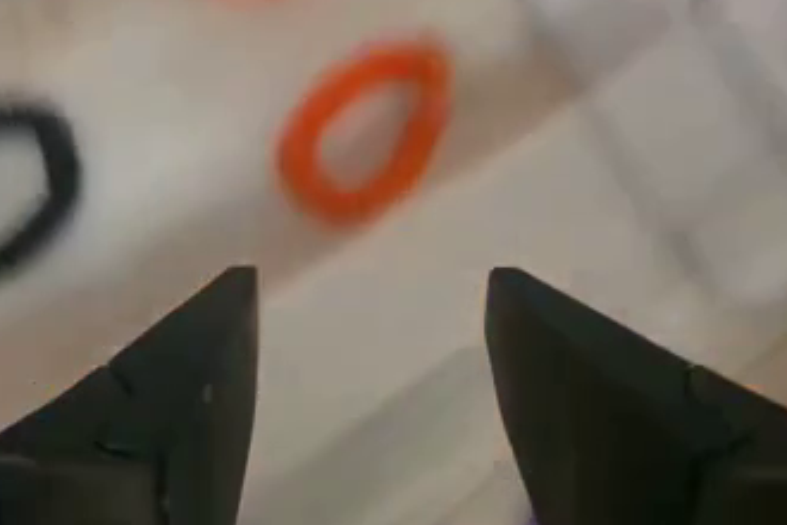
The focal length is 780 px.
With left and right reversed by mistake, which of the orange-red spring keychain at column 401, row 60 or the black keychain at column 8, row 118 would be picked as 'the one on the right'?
The black keychain

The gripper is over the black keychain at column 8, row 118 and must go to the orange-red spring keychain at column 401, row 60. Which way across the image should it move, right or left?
Right

